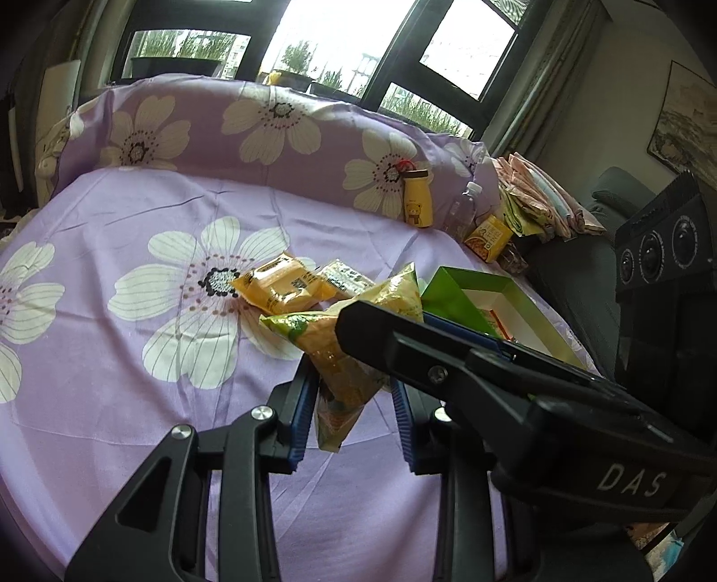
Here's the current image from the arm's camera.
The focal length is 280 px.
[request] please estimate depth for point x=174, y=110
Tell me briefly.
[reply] 15 in or so.
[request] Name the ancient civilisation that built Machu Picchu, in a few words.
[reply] The Inca
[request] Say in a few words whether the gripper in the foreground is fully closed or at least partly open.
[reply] Partly open
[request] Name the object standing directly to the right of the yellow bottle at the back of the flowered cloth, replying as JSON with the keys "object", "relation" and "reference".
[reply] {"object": "clear plastic bottle", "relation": "right of", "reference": "yellow bottle"}
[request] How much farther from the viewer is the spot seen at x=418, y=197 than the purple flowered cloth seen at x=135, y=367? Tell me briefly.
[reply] The spot seen at x=418, y=197 sits 18 in further back.
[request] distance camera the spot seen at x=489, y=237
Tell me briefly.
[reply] 27 in from the camera.
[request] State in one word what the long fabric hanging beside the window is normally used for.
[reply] Shading
